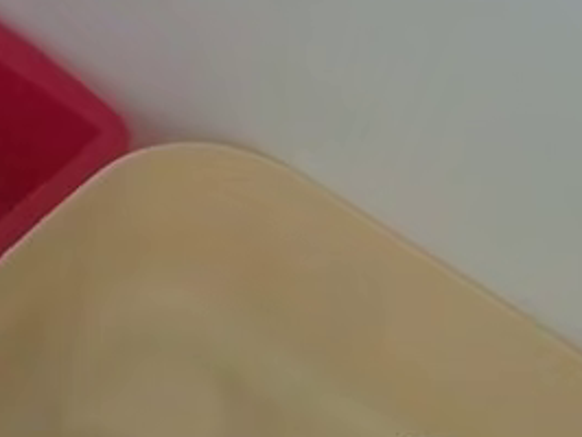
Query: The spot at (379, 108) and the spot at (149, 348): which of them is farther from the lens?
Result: The spot at (149, 348)
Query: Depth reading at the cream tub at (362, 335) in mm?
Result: 304 mm
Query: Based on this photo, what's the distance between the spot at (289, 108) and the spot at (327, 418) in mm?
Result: 116 mm
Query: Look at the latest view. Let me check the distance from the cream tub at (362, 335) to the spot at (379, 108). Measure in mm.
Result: 84 mm
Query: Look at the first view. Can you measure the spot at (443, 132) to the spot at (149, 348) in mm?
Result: 127 mm
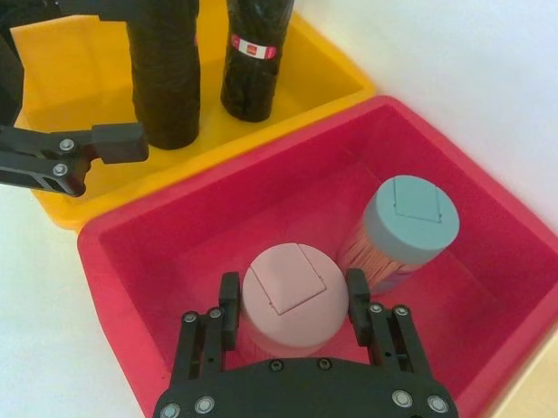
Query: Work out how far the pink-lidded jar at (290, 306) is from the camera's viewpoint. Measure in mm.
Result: 157 mm
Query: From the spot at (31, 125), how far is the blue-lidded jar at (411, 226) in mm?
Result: 290 mm
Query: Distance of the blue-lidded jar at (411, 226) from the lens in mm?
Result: 189 mm
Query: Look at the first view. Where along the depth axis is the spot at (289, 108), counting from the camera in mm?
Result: 276 mm
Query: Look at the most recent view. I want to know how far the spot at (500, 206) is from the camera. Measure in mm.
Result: 227 mm
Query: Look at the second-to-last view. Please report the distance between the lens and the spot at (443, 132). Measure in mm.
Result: 261 mm
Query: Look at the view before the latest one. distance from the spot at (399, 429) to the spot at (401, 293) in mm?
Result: 62 mm
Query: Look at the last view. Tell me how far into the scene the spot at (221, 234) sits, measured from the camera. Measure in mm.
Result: 255 mm
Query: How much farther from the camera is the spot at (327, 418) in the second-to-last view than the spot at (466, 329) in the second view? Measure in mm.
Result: 72 mm
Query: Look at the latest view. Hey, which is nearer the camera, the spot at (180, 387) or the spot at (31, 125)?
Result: The spot at (180, 387)
